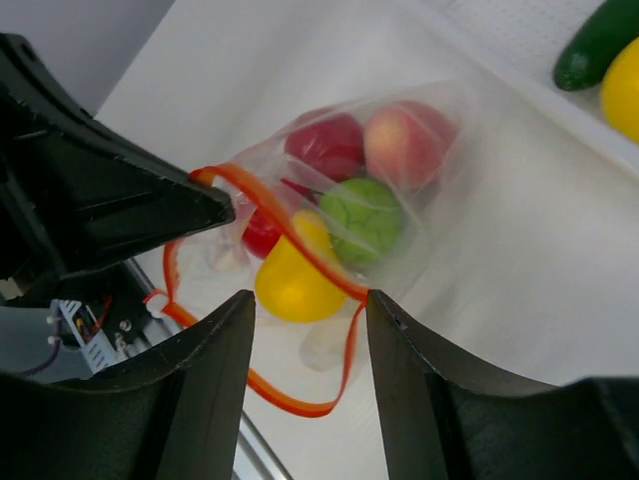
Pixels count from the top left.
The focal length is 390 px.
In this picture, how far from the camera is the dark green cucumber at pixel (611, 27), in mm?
269mm

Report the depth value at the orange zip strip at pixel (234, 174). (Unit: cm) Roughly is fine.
18cm

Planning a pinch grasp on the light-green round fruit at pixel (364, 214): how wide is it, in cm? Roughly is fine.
6cm

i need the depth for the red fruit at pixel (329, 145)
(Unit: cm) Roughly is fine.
31cm

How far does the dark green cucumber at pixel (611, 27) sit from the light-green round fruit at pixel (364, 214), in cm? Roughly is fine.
21cm

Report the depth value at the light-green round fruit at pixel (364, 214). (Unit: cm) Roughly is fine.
30cm

